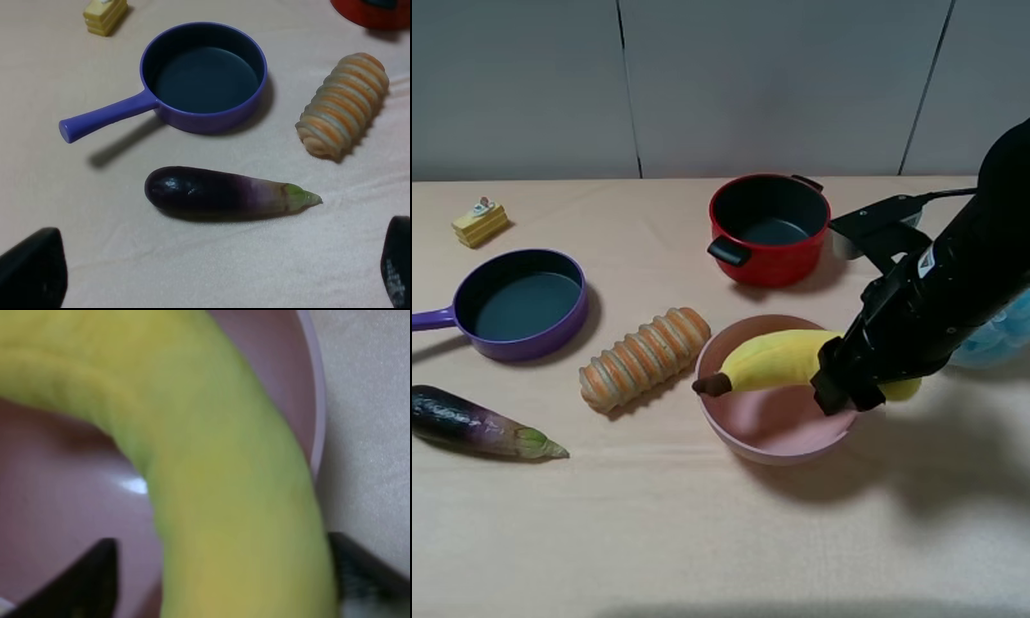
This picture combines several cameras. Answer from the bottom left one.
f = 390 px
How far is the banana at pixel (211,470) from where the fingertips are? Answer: I'd put it at 35 millimetres.
